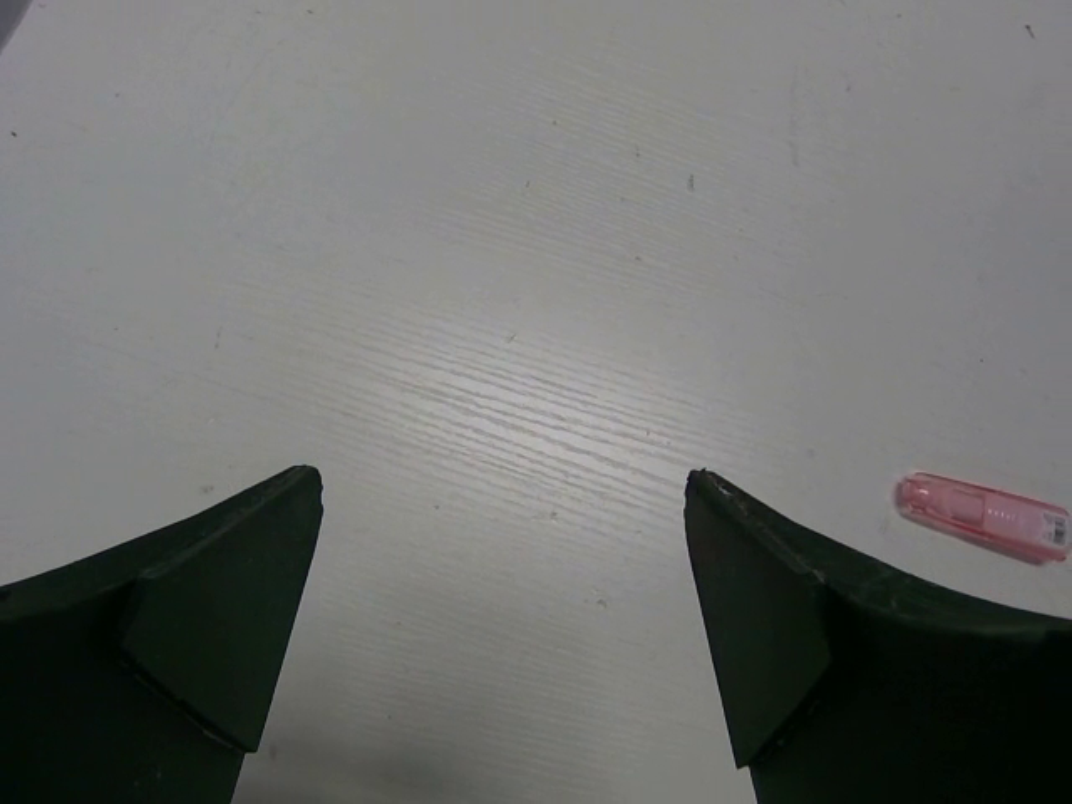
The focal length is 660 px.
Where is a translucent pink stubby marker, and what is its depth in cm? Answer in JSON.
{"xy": [1010, 523], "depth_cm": 30.4}
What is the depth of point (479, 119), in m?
0.323
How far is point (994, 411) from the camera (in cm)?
33.1
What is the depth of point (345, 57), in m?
0.319
